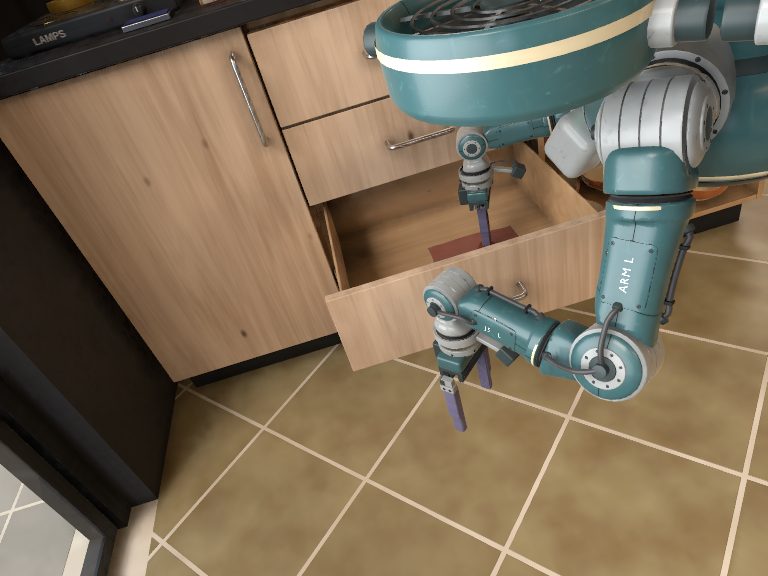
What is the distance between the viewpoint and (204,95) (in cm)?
103.6

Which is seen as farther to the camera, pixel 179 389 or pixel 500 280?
pixel 179 389

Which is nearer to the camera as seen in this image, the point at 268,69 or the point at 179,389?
the point at 268,69

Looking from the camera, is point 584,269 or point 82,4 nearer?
point 584,269

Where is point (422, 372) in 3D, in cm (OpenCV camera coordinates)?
(9.9, 21.7, 139.6)

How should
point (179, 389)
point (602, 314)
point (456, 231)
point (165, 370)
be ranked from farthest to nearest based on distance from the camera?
point (179, 389)
point (165, 370)
point (456, 231)
point (602, 314)

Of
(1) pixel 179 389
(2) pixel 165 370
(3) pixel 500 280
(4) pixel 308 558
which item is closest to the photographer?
(3) pixel 500 280

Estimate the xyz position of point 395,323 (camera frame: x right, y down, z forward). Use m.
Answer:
(0.021, 0.065, 0.994)

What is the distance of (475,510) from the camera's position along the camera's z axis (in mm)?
1080

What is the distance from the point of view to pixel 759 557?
0.903 m

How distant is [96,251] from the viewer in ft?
3.875

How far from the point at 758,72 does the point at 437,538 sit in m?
0.912

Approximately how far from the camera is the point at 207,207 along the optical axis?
1169 millimetres

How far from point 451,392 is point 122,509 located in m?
0.912

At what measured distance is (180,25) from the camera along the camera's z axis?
37.17 inches

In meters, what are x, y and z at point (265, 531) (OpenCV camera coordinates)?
(-0.252, 0.517, 1.153)

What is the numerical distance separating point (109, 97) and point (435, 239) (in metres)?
0.730

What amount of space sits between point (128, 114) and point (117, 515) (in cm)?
86.9

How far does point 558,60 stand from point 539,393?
39.17 inches

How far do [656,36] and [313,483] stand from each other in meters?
1.087

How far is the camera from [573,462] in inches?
43.69

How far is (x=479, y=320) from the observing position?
2.227 ft

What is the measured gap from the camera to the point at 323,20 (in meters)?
0.999
